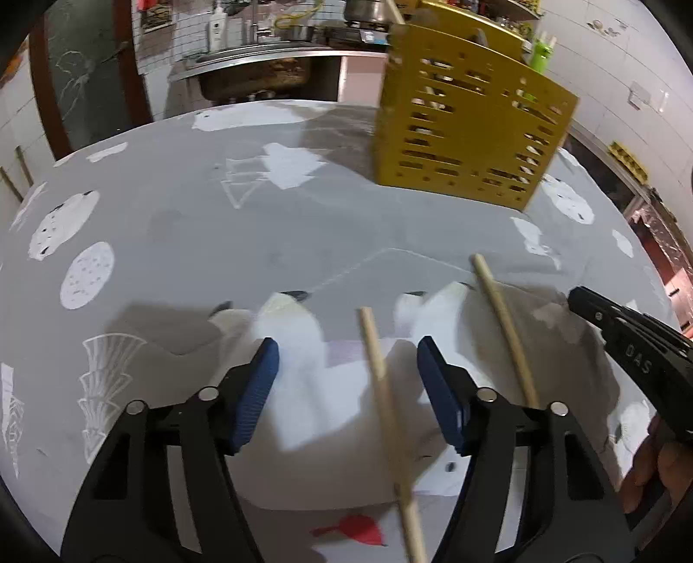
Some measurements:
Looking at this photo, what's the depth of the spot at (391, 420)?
10.3cm.

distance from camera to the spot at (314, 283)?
14.4cm.

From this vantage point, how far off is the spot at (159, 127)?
25.1cm.

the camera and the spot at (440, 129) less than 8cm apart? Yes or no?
No.

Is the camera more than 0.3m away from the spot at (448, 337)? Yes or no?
No.

